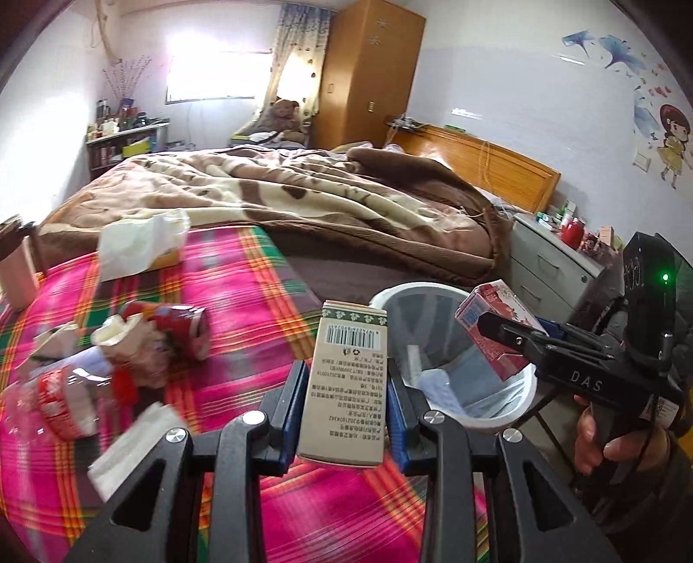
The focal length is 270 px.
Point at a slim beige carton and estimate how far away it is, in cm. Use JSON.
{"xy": [347, 381], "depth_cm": 9.7}
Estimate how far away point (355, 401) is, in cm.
9.2
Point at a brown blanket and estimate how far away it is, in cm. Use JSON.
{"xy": [325, 195], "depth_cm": 70.7}
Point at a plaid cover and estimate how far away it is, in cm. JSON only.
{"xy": [260, 282], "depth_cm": 32.8}
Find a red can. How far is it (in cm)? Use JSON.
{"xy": [182, 321], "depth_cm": 19.3}
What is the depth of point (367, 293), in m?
0.633
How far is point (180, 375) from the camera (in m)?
0.204
